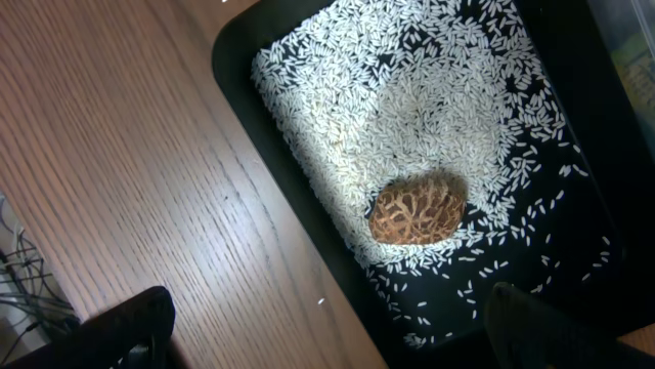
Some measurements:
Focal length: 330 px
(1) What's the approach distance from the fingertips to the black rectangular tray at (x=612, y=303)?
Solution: 9.5 cm
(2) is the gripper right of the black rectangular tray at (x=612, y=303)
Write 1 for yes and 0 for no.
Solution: 0
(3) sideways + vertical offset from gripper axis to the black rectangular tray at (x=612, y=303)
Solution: right 19.2 cm / down 9.8 cm
